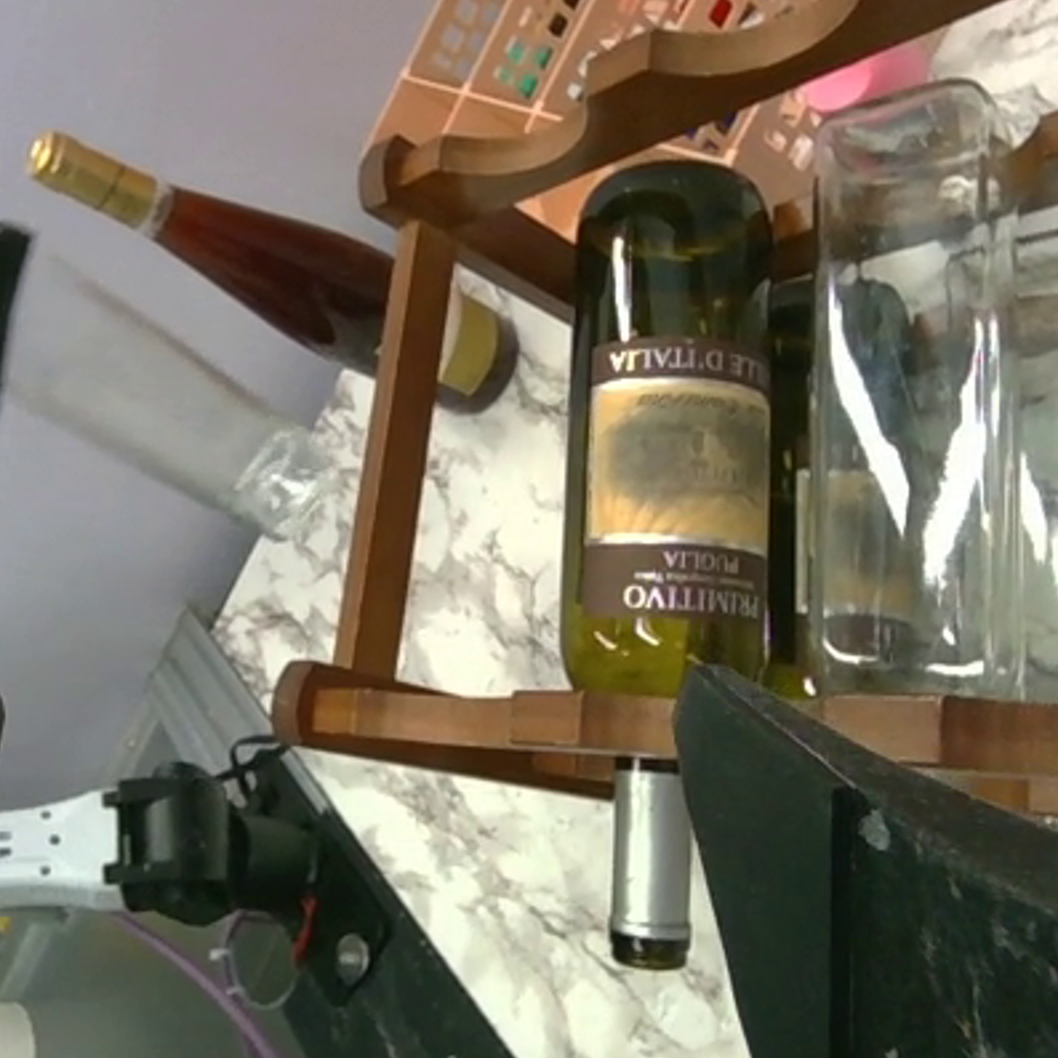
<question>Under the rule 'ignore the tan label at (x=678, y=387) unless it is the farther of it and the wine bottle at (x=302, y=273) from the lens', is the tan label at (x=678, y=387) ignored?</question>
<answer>yes</answer>
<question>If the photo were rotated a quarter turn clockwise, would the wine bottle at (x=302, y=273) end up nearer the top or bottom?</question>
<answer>top</answer>
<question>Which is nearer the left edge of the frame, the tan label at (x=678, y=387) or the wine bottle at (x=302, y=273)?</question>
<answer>the wine bottle</answer>
